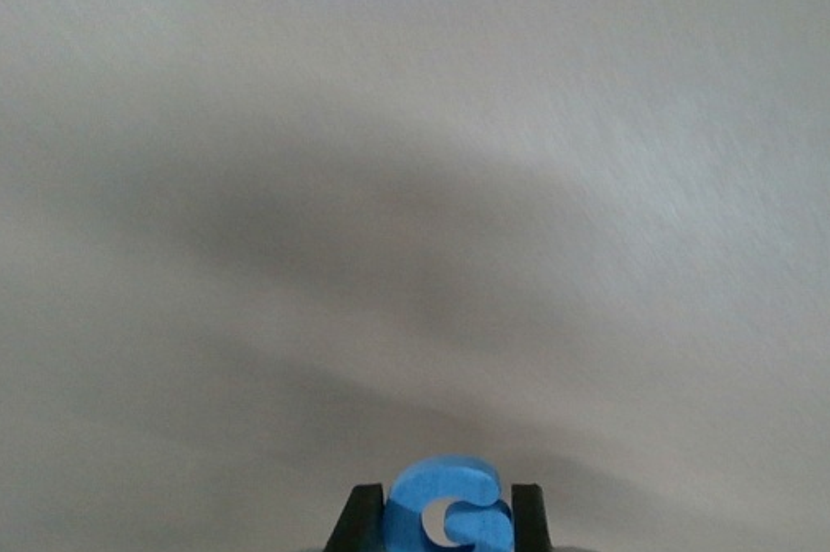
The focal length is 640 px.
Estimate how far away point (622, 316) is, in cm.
17.8
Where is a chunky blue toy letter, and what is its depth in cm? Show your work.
Location: (479, 524)
Edges: (383, 522), (510, 522)
Apparent size = 510 - 383 = 127 px
Actual size ≈ 2.9 cm
Distance from the camera = focal length · actual size / apparent size = 640 · 2.9 / 127 = 14.6 cm
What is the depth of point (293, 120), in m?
0.17
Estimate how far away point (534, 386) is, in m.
0.18
